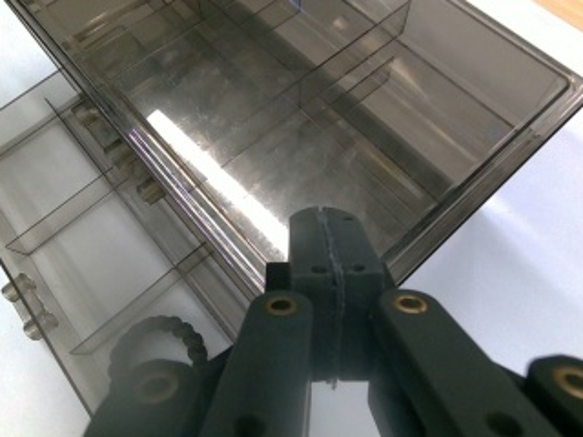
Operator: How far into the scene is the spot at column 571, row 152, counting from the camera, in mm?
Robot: 242 mm
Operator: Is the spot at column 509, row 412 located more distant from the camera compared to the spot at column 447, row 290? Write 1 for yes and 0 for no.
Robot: 0
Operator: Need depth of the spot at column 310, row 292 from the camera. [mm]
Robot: 78 mm
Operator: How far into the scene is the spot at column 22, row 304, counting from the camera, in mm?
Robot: 199 mm
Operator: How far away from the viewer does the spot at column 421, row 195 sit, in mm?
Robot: 221 mm
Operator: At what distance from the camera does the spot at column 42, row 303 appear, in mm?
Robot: 215 mm
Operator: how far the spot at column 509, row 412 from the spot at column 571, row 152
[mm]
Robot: 250 mm
